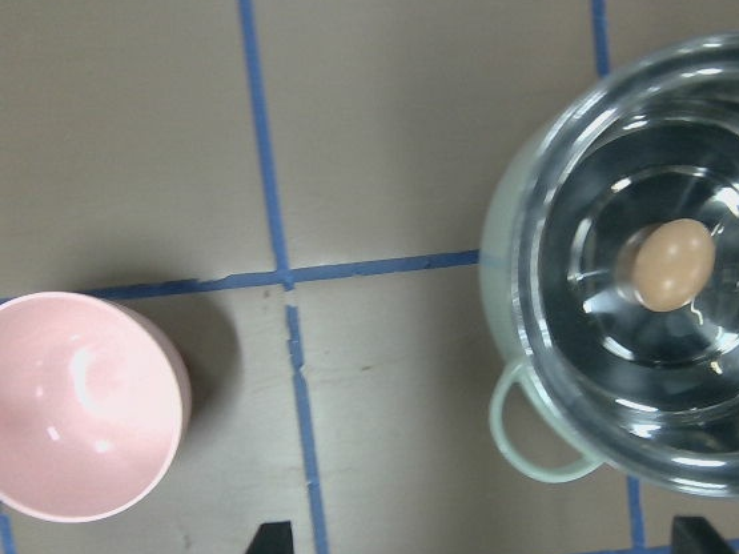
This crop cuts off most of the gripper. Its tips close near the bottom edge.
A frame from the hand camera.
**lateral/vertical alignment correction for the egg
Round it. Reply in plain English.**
To face the egg head-on, the hand should translate 14 cm to the right and 6 cm up.

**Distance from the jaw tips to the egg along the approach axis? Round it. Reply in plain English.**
The approach-axis offset between the TCP and the egg is 23 cm.

